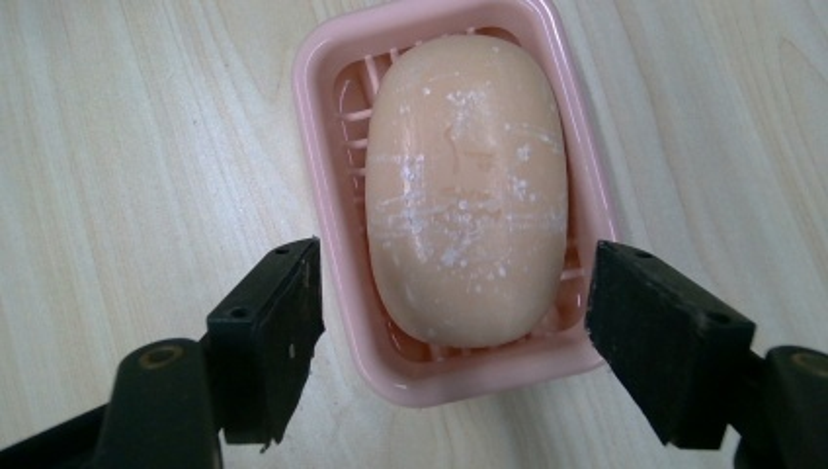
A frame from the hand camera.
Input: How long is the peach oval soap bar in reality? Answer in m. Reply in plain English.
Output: 0.089 m end to end.
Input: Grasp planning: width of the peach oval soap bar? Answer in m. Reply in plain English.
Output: 0.056 m wide.
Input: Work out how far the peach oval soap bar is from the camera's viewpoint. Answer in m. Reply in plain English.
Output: Approximately 0.115 m.
